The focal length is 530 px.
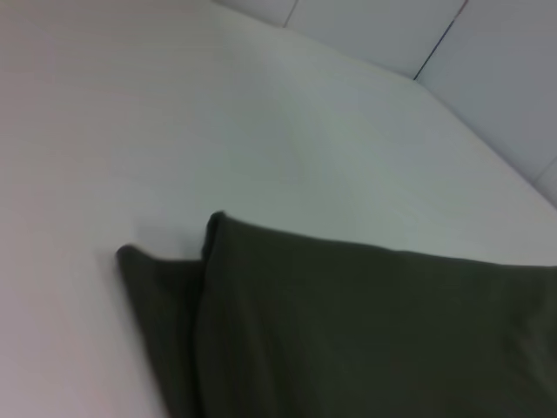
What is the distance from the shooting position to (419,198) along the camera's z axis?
65.1 centimetres

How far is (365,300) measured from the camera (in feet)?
1.351

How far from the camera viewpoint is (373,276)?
44.6 cm

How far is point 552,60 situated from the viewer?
981 mm

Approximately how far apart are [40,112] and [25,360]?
0.224 m

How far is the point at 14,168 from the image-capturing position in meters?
0.342

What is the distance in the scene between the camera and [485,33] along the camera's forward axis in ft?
3.594

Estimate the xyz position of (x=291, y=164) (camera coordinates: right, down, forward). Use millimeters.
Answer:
(19, -50, 551)

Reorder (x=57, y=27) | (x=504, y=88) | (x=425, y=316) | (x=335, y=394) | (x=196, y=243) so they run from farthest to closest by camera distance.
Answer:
(x=504, y=88)
(x=57, y=27)
(x=425, y=316)
(x=196, y=243)
(x=335, y=394)

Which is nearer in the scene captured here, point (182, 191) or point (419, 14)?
point (182, 191)

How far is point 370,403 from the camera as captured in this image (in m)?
0.325

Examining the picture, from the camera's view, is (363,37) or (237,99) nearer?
(237,99)

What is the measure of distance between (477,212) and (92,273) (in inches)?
21.99

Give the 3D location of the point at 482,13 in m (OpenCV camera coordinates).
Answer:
(0.432, -0.410, 1.103)

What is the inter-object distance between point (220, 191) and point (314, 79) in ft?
1.474

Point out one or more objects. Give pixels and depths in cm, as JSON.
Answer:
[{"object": "shirt", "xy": [348, 331], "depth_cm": 37.1}, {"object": "table", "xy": [218, 122], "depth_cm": 54.4}]

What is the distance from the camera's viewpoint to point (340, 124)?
0.726 m

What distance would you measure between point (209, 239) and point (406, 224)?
0.279m
